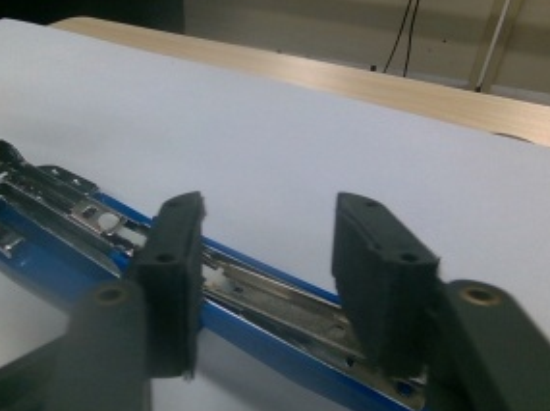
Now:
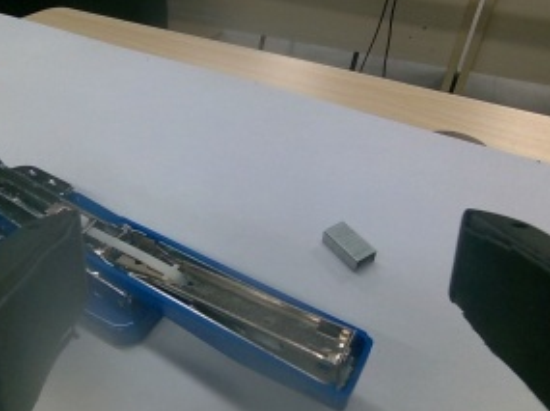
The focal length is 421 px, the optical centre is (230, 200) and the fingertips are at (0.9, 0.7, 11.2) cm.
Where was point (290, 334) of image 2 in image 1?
[363, 349]
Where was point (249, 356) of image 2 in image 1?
[316, 375]
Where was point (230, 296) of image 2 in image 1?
[287, 304]
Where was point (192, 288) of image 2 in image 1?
[240, 295]
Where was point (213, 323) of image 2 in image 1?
[271, 336]
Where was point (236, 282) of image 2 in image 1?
[294, 289]
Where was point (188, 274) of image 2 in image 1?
[235, 280]
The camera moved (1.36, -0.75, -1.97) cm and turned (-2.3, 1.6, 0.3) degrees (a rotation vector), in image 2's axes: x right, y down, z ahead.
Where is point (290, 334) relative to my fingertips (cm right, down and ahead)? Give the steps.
In image 1: (363, 349)
Lens distortion: small
With the camera's turn undone = (363, 349) rotated by (2.3, -1.6, -0.3) degrees = (349, 328)
Disparity in x = 349 − 290 = 59 px
Pixels from centre = 349 − 230 = 119 px
Depth = (focal length × move right − pixels from centre × move ahead) / disparity = (421 × 1.36 − 119 × (-1.97)) / 59 = (572.56 − (-234.43)) / 59 = 806.99 / 59 = 13.7 cm
Right of the camera = (x − centre x) × depth / focal length = (290 − 230) × 13.7 / 421 = 2.0 cm
Down from the camera = (y − centre y) × depth / focal length = (334 − 200) × 13.7 / 421 = 4.4 cm
Offset = (right, down, depth) − fingertips = (2.0, 4.4, 13.7) − (0.9, 0.7, 11.2) = (1.1, 3.7, 2.5) cm
Between the fingers? no
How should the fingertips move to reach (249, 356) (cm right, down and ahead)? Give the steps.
In image 1: (316, 375)
Lens distortion: small
With the camera's turn undone = (316, 375) rotated by (2.3, -1.6, -0.3) degrees = (303, 354)
Disparity in x = 303 − 249 = 54 px
Pixels from centre = 303 − 230 = 73 px
Depth = (focal length × move right − pixels from centre × move ahead) / disparity = (421 × 1.36 − 73 × (-1.97)) / 54 = (572.56 − (-143.81)) / 54 = 716.37 / 54 = 13.3 cm
Right of the camera = (x − centre x) × depth / focal length = (249 − 230) × 13.3 / 421 = 0.6 cm
Down from the camera = (y − centre y) × depth / focal length = (356 − 200) × 13.3 / 421 = 4.9 cm
Offset = (right, down, depth) − fingertips = (0.6, 4.9, 13.3) − (0.9, 0.7, 11.2) = (-0.3, 4.2, 2.1) cm
Between the fingers? no
